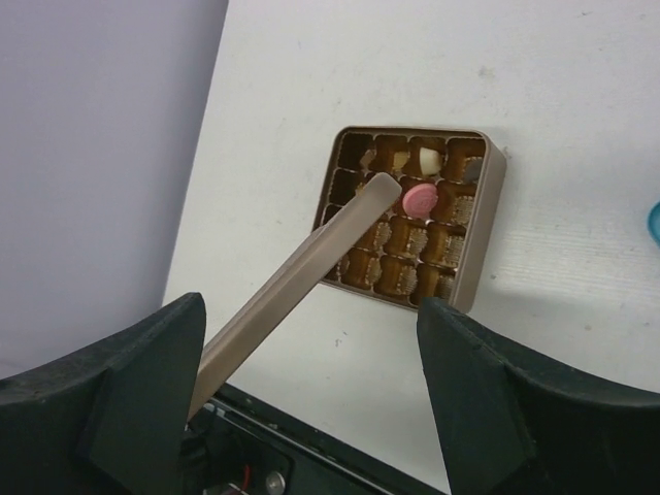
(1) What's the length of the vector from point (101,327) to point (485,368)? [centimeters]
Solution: Roughly 77.1 centimeters.
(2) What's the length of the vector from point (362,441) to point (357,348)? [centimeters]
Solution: Roughly 10.5 centimeters.
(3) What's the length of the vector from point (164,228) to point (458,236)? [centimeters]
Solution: Roughly 55.0 centimeters.
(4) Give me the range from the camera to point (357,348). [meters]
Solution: Roughly 0.531 meters.
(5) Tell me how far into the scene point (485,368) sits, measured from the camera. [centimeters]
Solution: Roughly 8.9 centimeters.
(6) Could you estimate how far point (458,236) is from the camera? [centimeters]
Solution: Roughly 45.5 centimeters.
